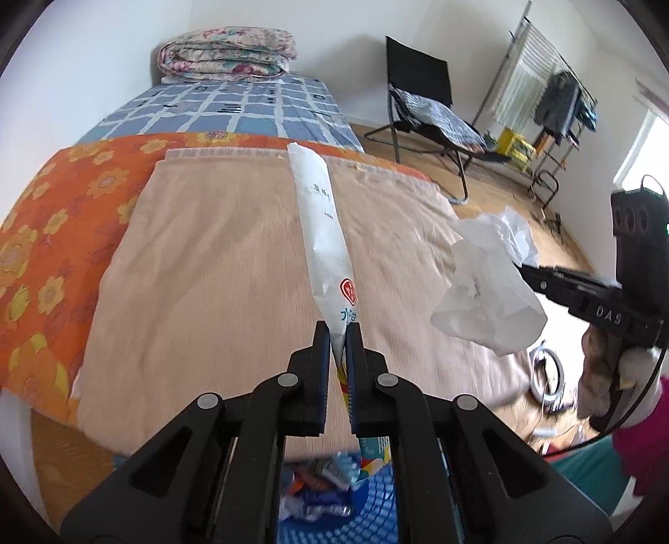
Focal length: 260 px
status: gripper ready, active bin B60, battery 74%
> Say which is more distant from the camera: the tan blanket at (200, 268) or the long white wrapper at (324, 234).
The tan blanket
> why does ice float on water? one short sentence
Ice floats because it is less dense than liquid water.
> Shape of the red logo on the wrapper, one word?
Heart
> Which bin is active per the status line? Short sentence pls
The active bin is B60.
> Say the depth of point (344, 63).
1.400m
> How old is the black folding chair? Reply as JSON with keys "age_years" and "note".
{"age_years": null, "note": "can't tell the chair's age from a photo"}
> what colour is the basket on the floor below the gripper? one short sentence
The basket is blue.
> What's the camera depth reading for point (330, 86)?
1.536m
